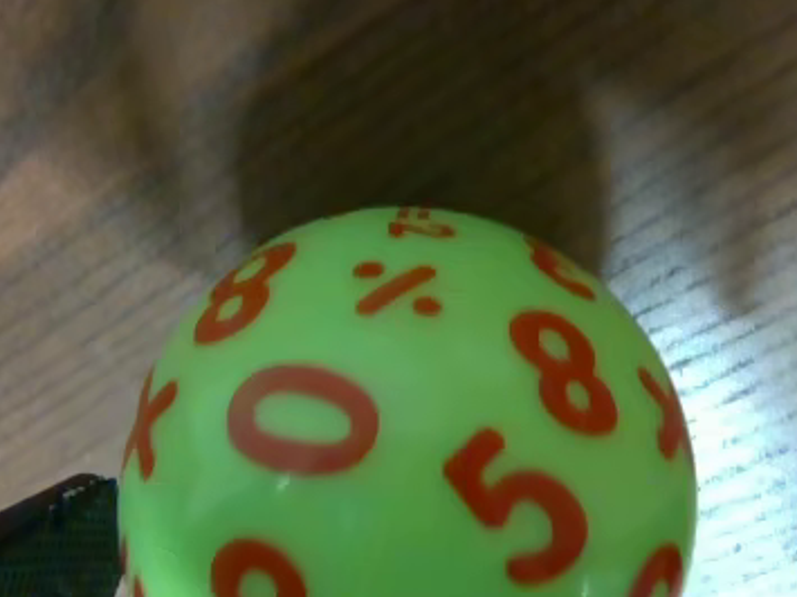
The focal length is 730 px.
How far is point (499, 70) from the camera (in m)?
0.099
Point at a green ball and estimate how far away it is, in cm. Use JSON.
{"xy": [409, 499], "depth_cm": 5.9}
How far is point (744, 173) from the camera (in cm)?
10.3
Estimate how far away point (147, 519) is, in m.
0.067
